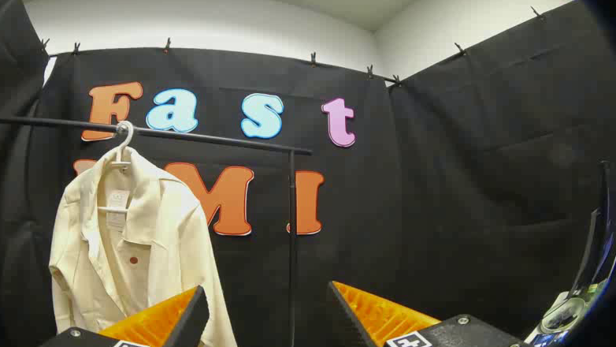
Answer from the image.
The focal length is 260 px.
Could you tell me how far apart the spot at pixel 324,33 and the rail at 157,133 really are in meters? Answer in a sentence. The distance from the spot at pixel 324,33 to the rail at 157,133 is 2.50 meters.
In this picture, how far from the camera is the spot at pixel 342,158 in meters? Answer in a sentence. The spot at pixel 342,158 lies at roughly 1.30 meters from the camera.
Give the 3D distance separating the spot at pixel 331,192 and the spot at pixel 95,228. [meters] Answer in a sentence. The 3D distance between the spot at pixel 331,192 and the spot at pixel 95,228 comes to 1.02 meters.
